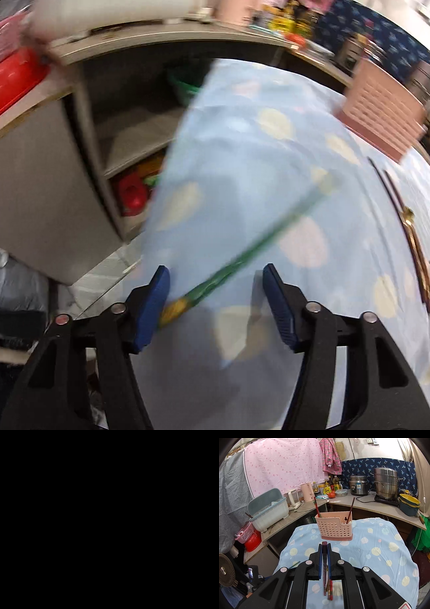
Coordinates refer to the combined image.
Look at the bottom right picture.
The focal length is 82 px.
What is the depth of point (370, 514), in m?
0.70
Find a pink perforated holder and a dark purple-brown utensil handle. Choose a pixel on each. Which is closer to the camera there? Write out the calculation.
Pink perforated holder: pixel (335, 527), depth: about 41.2 cm
Dark purple-brown utensil handle: pixel (325, 549), depth: about 11.6 cm
Depths: 11.6 < 41.2
Answer: dark purple-brown utensil handle
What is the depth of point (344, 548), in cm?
39.4
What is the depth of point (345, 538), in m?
0.43
